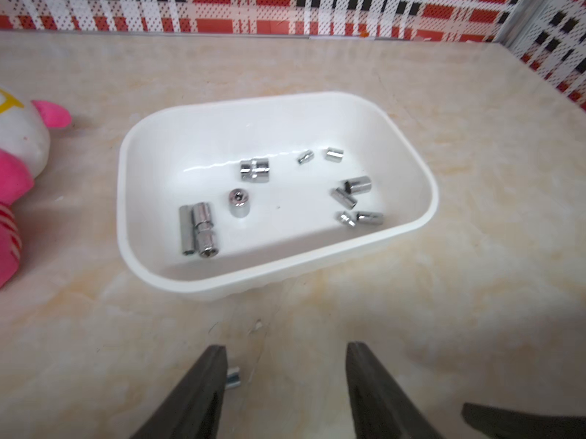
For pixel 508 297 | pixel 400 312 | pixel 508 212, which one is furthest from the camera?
pixel 508 212

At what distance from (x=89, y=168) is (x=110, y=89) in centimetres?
13.8

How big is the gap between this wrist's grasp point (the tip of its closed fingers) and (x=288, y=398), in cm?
10.7

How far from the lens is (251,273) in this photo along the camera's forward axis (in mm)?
151

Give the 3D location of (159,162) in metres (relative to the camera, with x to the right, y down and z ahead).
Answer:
(-0.126, -0.050, 0.229)

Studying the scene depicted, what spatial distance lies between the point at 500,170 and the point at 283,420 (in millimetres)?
387

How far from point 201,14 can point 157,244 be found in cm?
46.9

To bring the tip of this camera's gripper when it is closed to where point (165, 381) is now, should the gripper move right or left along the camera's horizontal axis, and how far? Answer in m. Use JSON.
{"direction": "left", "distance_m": 0.086}

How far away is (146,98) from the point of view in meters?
0.321

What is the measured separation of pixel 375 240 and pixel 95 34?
0.525m

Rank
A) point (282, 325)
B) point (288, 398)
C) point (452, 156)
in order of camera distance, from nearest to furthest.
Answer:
point (288, 398) → point (282, 325) → point (452, 156)

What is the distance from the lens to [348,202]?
0.265m

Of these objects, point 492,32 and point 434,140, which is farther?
point 492,32

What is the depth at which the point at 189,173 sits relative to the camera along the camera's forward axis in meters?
0.257

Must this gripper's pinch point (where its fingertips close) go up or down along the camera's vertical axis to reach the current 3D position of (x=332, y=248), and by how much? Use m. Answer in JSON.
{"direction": "up", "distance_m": 0.031}

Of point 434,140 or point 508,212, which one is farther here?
point 434,140

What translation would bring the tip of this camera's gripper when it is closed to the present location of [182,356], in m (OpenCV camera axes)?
(-0.079, 0.045, 0.085)

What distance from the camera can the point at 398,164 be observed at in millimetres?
246

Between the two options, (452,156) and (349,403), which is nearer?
(349,403)

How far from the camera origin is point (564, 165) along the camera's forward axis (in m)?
0.370

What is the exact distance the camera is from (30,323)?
17.6 centimetres

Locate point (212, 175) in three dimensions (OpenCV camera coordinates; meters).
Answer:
(-0.087, -0.044, 0.264)

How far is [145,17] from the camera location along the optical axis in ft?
1.446

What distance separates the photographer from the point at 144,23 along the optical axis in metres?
0.445

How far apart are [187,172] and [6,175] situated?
12.9 centimetres

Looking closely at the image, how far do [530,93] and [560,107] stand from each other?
5.2 centimetres

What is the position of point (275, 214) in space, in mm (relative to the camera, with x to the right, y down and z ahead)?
(-18, -5, 252)
